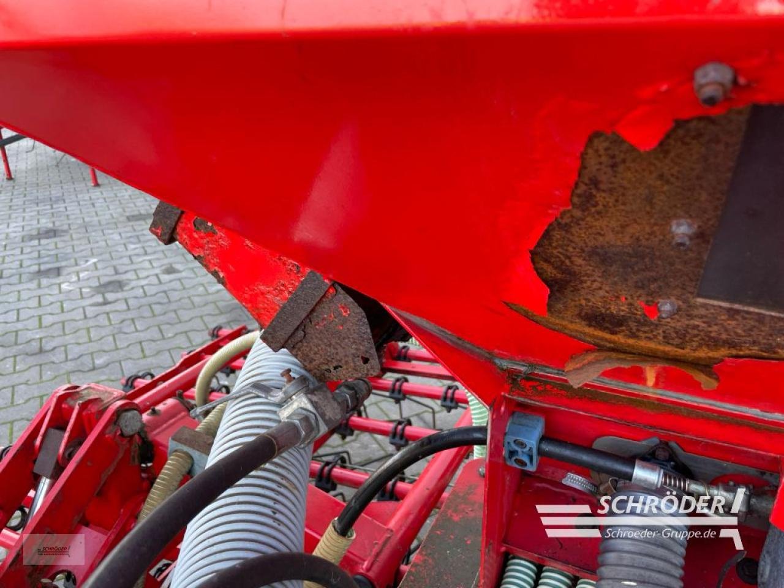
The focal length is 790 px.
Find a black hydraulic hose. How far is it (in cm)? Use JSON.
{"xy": [460, 441], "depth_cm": 97.7}
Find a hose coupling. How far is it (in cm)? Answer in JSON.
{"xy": [321, 405], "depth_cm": 85.9}
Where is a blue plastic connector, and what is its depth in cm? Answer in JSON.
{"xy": [523, 441], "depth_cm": 79.7}
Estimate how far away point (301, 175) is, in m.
0.579
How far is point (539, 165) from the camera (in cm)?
51.4
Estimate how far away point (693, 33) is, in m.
0.435
